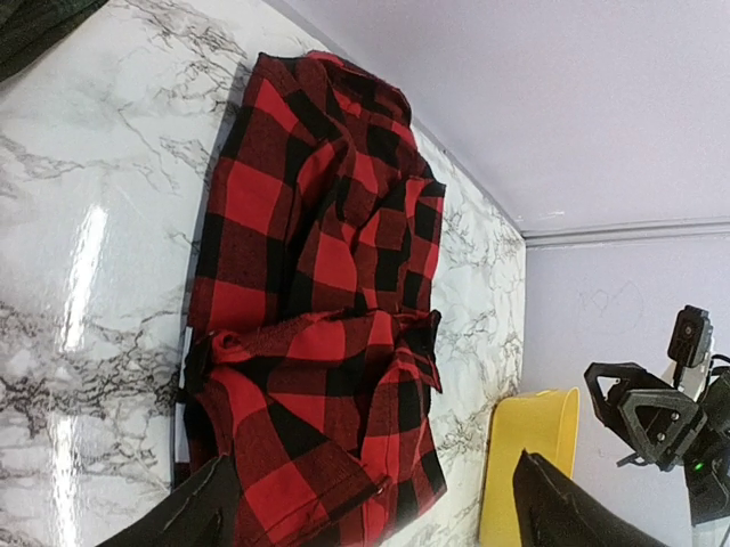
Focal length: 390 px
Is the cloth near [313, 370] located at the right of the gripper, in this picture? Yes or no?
No

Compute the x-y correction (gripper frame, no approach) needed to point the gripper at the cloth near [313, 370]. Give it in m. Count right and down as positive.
[-0.039, 0.065]

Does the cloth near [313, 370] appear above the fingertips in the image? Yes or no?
Yes

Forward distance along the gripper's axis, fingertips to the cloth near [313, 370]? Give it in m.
0.131

